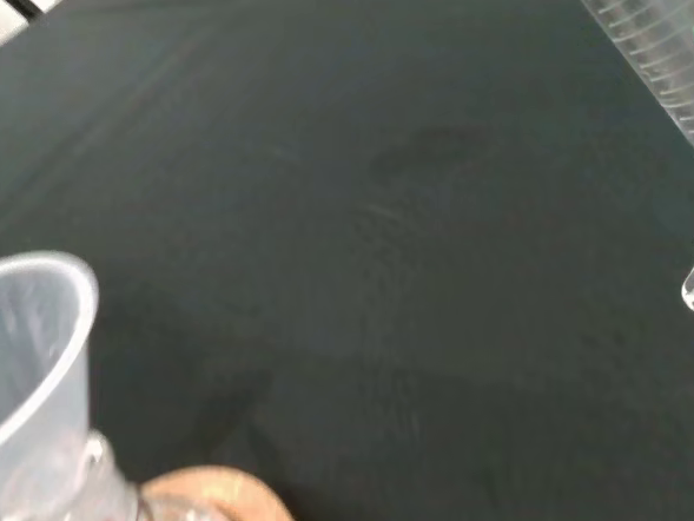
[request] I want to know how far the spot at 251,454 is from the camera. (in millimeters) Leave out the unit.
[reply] 275
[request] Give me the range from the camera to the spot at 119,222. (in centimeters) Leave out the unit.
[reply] 42.1
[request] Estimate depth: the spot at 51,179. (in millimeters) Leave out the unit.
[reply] 482
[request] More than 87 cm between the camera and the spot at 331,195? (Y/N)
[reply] N
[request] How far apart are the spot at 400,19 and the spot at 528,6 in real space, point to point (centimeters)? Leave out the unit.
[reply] 9.1
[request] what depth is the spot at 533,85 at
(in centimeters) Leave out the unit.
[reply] 41.0
